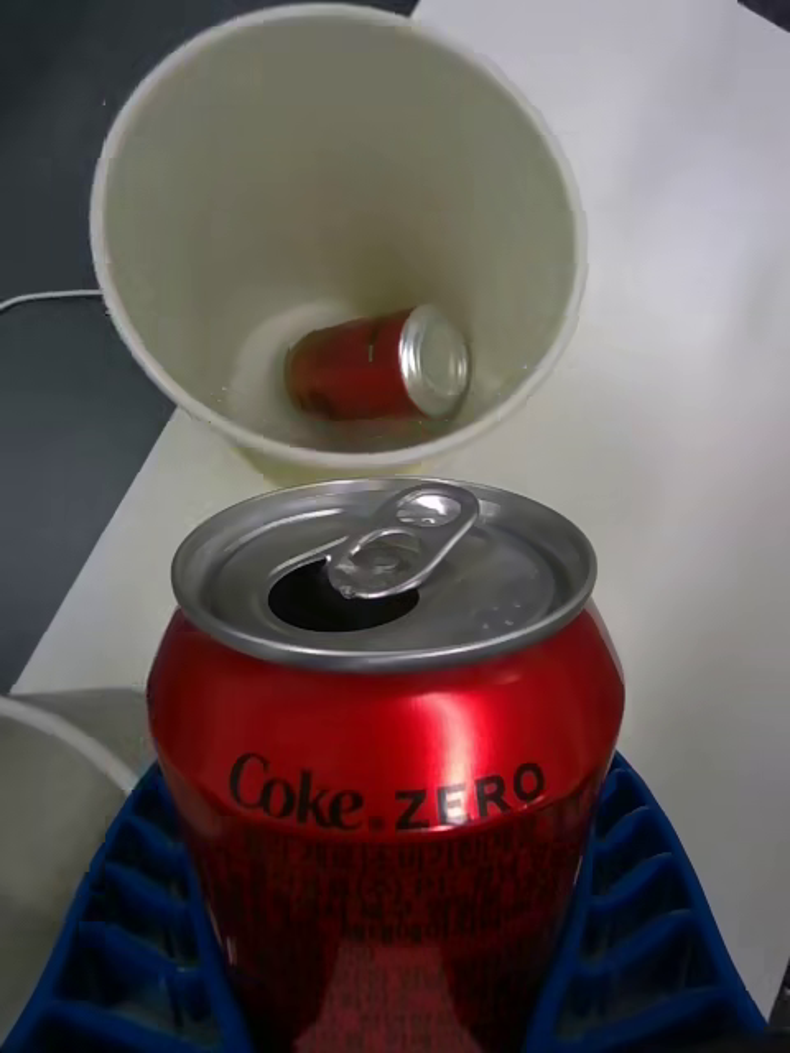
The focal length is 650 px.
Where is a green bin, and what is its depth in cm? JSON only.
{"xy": [183, 232], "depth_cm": 34.0}
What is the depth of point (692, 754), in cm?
50.6
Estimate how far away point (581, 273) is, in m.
0.28
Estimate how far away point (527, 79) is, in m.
0.57
